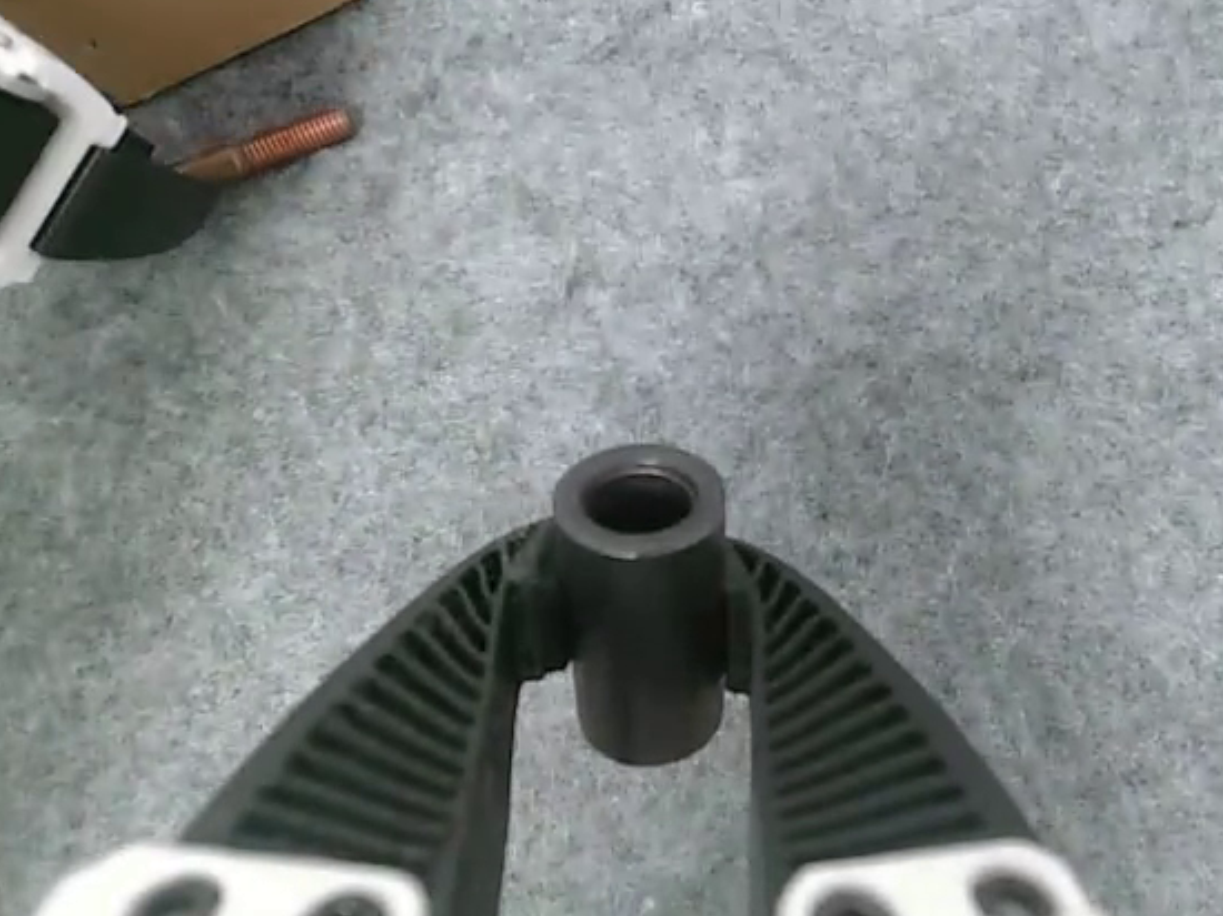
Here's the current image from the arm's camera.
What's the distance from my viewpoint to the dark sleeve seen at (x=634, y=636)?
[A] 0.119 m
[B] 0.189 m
A
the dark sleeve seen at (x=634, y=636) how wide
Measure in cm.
2.0 cm
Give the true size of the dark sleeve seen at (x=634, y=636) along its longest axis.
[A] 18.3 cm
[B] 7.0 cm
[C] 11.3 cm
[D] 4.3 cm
D
